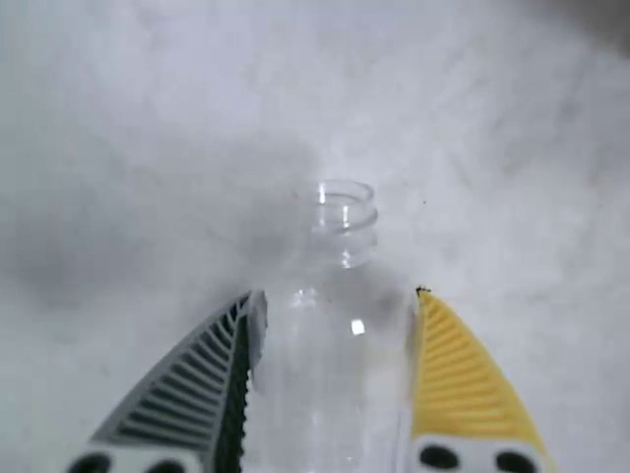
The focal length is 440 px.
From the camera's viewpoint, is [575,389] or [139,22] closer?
[139,22]

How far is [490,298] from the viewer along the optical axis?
0.134 metres

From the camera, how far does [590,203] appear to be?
4.84 inches

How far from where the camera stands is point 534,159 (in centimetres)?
11.9

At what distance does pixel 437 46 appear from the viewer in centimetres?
10.9

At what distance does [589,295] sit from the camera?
13.3cm

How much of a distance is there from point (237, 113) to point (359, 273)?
0.185 ft

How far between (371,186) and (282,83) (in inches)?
1.41

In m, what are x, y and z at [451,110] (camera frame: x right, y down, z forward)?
(0.034, -0.032, 0.113)

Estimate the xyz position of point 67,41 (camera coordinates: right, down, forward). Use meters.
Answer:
(-0.061, -0.048, 0.109)

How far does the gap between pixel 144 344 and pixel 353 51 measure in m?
0.106

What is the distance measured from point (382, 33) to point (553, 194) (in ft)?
0.208

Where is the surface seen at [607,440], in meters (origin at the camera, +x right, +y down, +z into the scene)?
(0.100, 0.070, 0.152)

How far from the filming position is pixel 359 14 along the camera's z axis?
0.105m

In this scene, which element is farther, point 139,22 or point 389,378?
point 389,378

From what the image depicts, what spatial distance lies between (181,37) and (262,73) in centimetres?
2.1

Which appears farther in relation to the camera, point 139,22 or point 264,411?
point 264,411

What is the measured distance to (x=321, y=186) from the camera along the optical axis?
12.2 cm

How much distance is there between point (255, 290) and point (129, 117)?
0.058 meters

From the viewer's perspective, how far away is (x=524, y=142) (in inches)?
4.61

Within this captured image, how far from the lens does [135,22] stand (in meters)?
0.107
